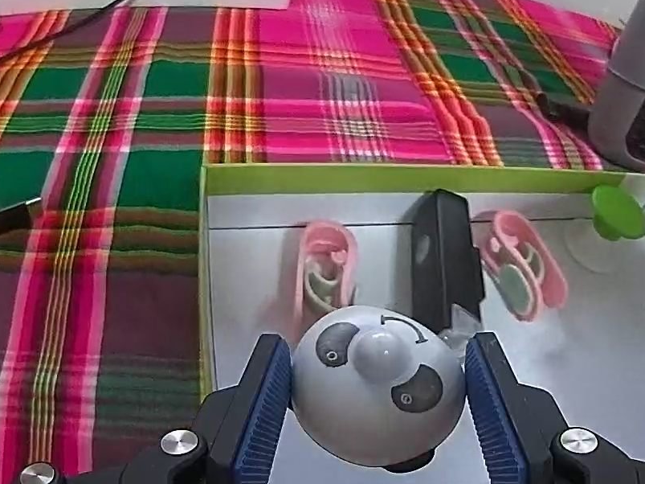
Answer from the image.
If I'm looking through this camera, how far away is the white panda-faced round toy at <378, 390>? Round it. approximately 11 cm
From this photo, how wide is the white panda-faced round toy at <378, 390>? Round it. approximately 4 cm
